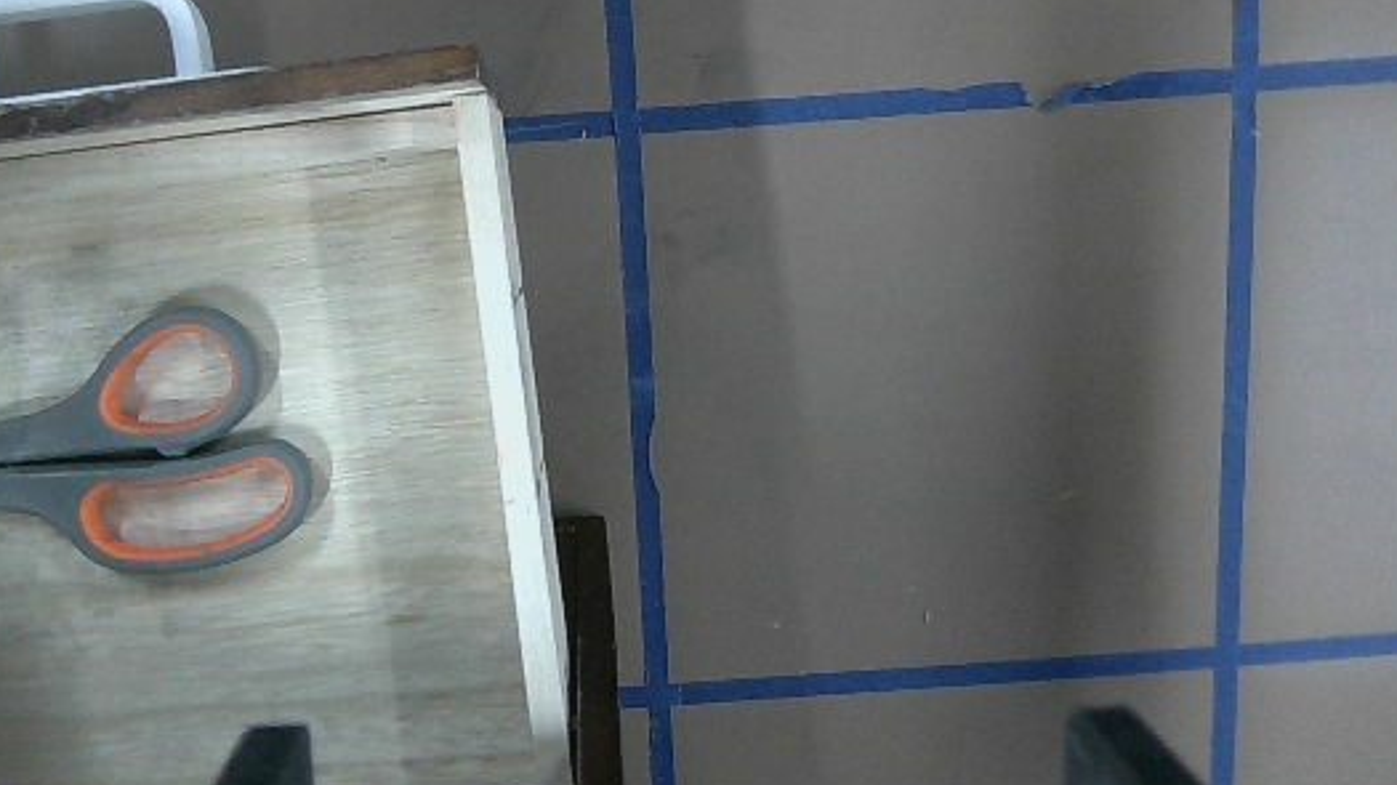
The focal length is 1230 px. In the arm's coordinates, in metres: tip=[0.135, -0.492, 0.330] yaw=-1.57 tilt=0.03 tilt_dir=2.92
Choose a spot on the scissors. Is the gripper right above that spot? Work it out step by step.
Scissors: at (99, 467)
Going straight down, the gripper lands at: (626, 332)
Error right in the image: about -0.163 m
Error up in the image: about -0.019 m
Image right, in the arm's axes = (cos(yaw), sin(yaw)) = (cos(-1.57), sin(-1.57)) = (0.001, -1.000)
Image up, in the arm's axes = (-sin(yaw), cos(yaw)) = (1.000, 0.001)
Move = error right * image right + error up * image up = -0.163 * (0.001, -1.000) + (-0.019) * (1.000, 0.001) = (-0.019, 0.163) m
Target = tip + move = (0.135, -0.492) + (-0.019, 0.163) = (0.116, -0.329) m
Distance to move = sqrt((-0.019)^2 + 0.163^2) = 0.164 m
Lined up (within 0.02 m)? 0.164 >= 0.02, so no
